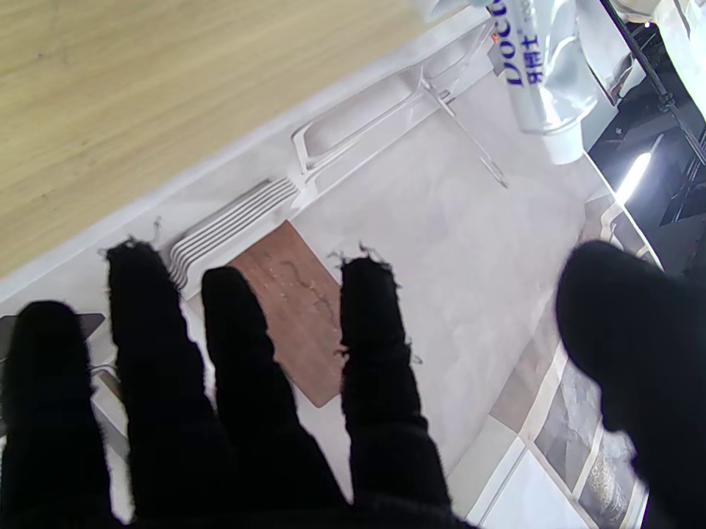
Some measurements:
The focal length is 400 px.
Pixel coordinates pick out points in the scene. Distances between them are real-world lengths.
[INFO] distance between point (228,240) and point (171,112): 23 cm.
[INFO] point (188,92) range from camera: 34 cm.
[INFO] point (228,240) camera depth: 56 cm.
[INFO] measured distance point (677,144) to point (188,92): 520 cm.
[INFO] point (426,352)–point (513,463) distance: 24 cm.
